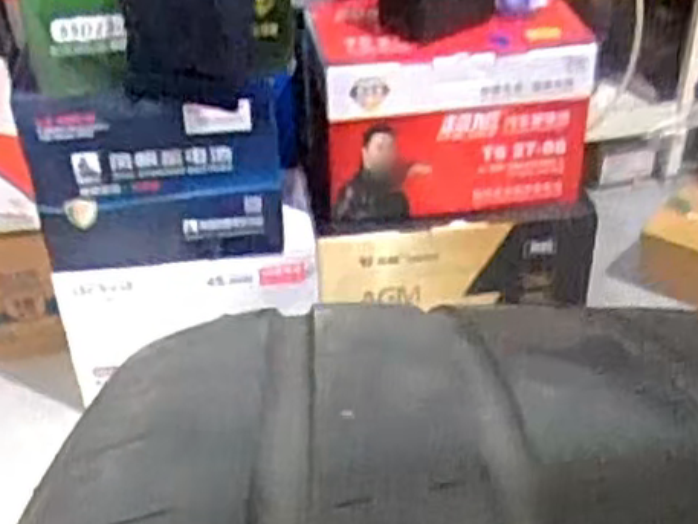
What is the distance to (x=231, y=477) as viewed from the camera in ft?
0.59

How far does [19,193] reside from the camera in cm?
110.0

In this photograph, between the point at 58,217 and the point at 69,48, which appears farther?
the point at 58,217

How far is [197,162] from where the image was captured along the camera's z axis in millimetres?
998

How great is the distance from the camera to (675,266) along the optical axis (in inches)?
49.22

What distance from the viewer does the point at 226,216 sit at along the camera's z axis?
1.04m

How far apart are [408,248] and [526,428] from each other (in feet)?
3.00

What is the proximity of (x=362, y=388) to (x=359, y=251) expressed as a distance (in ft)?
2.90

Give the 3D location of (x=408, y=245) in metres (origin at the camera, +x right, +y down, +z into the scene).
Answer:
(0.065, -0.017, 1.111)

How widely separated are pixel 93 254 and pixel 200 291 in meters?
0.12

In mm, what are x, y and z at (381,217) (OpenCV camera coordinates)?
(34, -45, 1090)

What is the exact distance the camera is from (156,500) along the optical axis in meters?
0.18

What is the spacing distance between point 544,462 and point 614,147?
127.4 centimetres

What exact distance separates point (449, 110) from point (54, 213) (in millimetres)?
401

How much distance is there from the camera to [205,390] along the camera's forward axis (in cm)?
21.7

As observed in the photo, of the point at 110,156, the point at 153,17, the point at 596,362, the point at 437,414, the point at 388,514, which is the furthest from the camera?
the point at 110,156

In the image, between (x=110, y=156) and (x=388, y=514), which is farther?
(x=110, y=156)

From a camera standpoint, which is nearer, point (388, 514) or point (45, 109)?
point (388, 514)

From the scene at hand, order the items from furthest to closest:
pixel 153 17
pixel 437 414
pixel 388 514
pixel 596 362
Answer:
pixel 153 17 → pixel 596 362 → pixel 437 414 → pixel 388 514

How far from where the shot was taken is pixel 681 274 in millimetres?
1252

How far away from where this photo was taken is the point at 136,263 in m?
1.05

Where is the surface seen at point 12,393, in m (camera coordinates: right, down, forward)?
(-0.391, 0.154, 1.185)

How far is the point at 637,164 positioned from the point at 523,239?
1.246 ft
